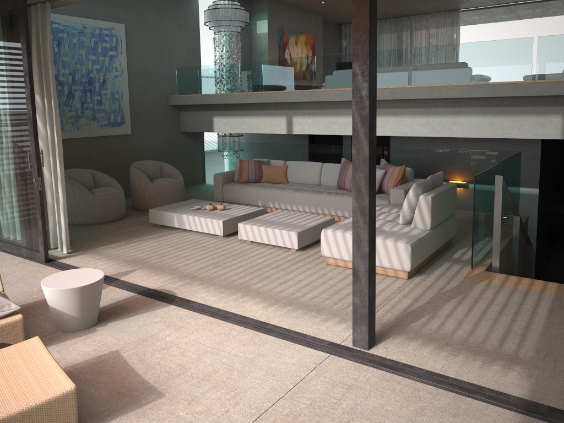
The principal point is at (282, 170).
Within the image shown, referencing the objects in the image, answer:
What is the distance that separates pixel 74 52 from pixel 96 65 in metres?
0.46

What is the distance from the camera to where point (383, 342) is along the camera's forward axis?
11.6 ft

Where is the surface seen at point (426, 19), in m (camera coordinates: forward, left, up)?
(14.26, -4.23, 4.43)

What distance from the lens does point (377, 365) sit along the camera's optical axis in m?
3.21

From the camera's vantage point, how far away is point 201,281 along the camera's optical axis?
190 inches

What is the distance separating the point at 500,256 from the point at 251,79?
5.35m

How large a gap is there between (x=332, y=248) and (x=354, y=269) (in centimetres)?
175

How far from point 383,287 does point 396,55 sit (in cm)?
412

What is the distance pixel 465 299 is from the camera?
14.0ft

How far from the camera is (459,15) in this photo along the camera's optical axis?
45.1 feet

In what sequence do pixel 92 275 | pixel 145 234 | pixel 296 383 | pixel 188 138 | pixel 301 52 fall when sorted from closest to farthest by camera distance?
pixel 296 383 < pixel 92 275 < pixel 145 234 < pixel 188 138 < pixel 301 52

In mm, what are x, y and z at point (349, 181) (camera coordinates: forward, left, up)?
(7303, -1012, -163)

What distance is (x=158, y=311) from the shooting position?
4.19 m

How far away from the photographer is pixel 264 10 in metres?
11.9

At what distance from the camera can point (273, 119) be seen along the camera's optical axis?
901 centimetres

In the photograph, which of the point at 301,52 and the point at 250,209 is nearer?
the point at 250,209

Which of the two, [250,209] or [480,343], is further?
[250,209]

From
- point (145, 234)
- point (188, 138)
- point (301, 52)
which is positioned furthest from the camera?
point (301, 52)

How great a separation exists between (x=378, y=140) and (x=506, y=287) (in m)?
5.56

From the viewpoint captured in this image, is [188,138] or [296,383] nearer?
[296,383]

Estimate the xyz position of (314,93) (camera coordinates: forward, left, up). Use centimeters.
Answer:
(811, -55, 129)

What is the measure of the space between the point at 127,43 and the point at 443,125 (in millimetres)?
5934

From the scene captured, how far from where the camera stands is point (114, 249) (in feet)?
19.6
